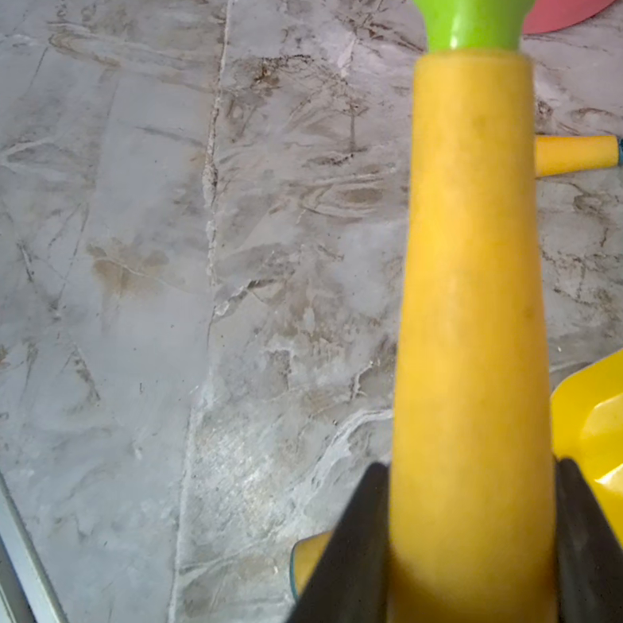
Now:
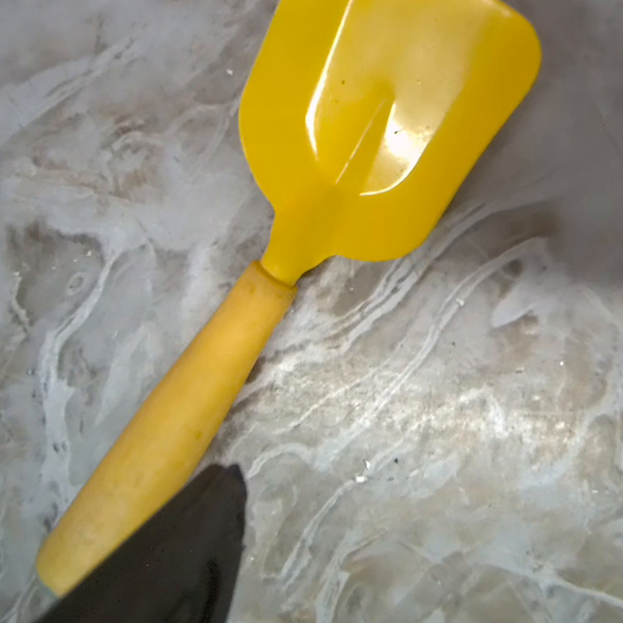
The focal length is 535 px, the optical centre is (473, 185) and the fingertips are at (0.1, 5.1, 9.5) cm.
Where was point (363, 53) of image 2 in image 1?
out of view
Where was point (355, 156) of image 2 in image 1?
[607, 454]
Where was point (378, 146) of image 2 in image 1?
out of view
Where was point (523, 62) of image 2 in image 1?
out of view
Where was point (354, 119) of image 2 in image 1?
[620, 434]
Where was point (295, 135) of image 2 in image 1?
[580, 414]
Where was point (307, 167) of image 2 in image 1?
[576, 434]
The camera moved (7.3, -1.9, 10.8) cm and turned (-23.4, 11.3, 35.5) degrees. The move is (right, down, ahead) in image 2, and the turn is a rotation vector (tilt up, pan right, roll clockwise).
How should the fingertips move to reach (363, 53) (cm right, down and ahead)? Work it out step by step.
In image 1: out of view, so can't triangulate
Depth ≈ 15.7 cm
Right of the camera ≈ -3.2 cm
Down from the camera ≈ -3.6 cm
Offset = (right, down, depth) - fingertips = (-3.2, -3.6, 15.7) - (0.1, 5.1, 9.5) = (-3.3, -8.7, 6.2) cm
Would the fingertips close on that exact spot? no
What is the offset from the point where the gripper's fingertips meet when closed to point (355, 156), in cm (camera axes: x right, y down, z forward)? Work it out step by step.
In image 1: (607, 454)
Lens distortion: small
Without the rotation = (607, 454) rotated by (23.4, -11.3, -35.5) degrees = (550, 142)
Shift in x = 550 - 355 = 195 px
Pixels from centre = 550 - 473 = 77 px
Depth = (focal length × move right - pixels from centre × move ahead) / shift = (535 × 7.3 - 77 × 10.8) / 195 = (3905.5 - 831.6) / 195 = 3073.9 / 195 = 15.8 cm
Right of the camera = (x - centre x) × depth / focal length = (355 - 473) × 15.8 / 535 = -3.5 cm
Down from the camera = (y - centre y) × depth / focal length = (156 - 185) × 15.8 / 535 = -0.9 cm
Offset = (right, down, depth) - fingertips = (-3.5, -0.9, 15.8) - (0.1, 5.1, 9.5) = (-3.6, -6.0, 6.3) cm
Would the fingertips close on that exact spot? no
